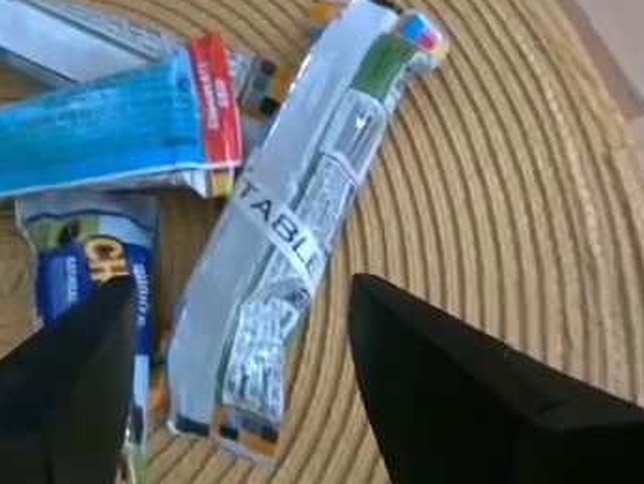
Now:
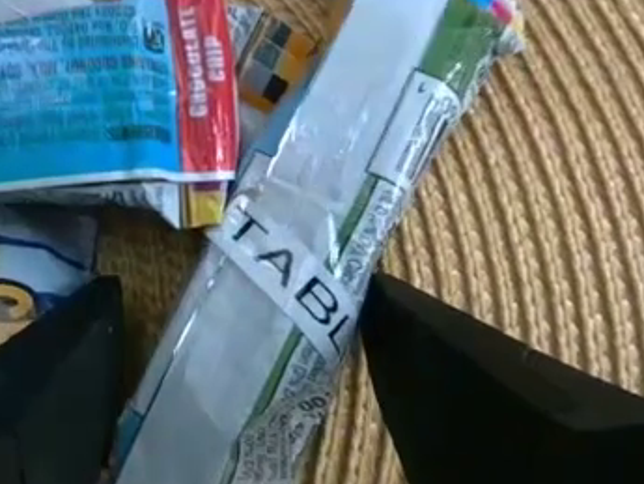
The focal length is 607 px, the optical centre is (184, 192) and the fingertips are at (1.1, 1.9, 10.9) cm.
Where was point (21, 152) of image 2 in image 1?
[109, 157]
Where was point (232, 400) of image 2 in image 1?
[235, 285]
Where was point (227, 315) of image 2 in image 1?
[234, 240]
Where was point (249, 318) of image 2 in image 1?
[246, 240]
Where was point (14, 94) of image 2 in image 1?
[103, 124]
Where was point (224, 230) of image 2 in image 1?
[235, 193]
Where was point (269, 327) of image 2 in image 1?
[257, 244]
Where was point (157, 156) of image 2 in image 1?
[190, 154]
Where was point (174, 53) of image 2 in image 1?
[196, 91]
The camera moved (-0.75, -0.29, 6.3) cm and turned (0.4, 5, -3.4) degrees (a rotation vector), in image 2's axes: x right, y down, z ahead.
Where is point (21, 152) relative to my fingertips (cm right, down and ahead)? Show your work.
In image 1: (109, 157)
Lens distortion: small
Corrected for the turn = (109, 157) rotated by (-0.4, -5, 3.4) degrees = (57, 155)
Disparity in x = 57 - 21 = 36 px
Pixels from centre = 57 - 184 = -127 px
Depth = (focal length * move right - pixels from centre * move ahead) / disparity = (607 * (-0.75) - (-127) * 6.3) / 36 = (-455.25 - (-800.1)) / 36 = 344.85 / 36 = 9.6 cm
Right of the camera = (x - centre x) * depth / focal length = (21 - 184) * 9.6 / 607 = -2.6 cm
Down from the camera = (y - centre y) * depth / focal length = (152 - 192) * 9.6 / 607 = -0.6 cm
From the fingertips = (right, down, depth) - fingertips = (-2.6, -0.6, 9.6) - (1.1, 1.9, 10.9) = (-3.7, -2.5, -1.3) cm
Is that point where the fingertips would close? no
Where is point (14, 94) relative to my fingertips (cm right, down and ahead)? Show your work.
In image 1: (103, 124)
Lens distortion: small
Corrected for the turn = (103, 124) rotated by (-0.4, -5, 3.4) degrees = (53, 121)
Disparity in x = 53 - 14 = 39 px
Pixels from centre = 53 - 184 = -131 px
Depth = (focal length * move right - pixels from centre * move ahead) / disparity = (607 * (-0.75) - (-131) * 6.3) / 39 = (-455.25 - (-825.3)) / 39 = 370.05 / 39 = 9.5 cm
Right of the camera = (x - centre x) * depth / focal length = (14 - 184) * 9.5 / 607 = -2.7 cm
Down from the camera = (y - centre y) * depth / focal length = (94 - 192) * 9.5 / 607 = -1.5 cm
From the fingertips = (right, down, depth) - fingertips = (-2.7, -1.5, 9.5) - (1.1, 1.9, 10.9) = (-3.8, -3.4, -1.4) cm
Is that point where the fingertips would close? no
